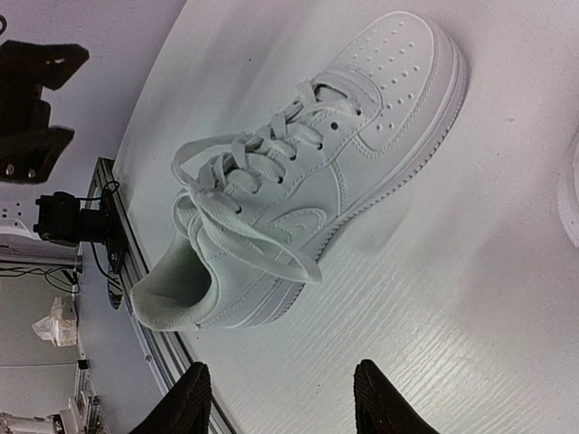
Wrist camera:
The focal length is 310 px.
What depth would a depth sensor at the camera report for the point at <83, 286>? Roughly 708 millimetres from the viewpoint.
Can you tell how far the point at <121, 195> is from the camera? I'd estimate 569 millimetres.
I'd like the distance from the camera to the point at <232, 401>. The point at <232, 401> sits about 288 millimetres away.
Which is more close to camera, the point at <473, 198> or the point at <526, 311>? The nearer one is the point at <526, 311>.
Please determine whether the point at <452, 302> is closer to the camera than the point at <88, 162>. yes
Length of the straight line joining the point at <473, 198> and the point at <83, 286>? Just about 870 millimetres.
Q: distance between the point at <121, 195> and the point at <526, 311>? The distance is about 642 millimetres.
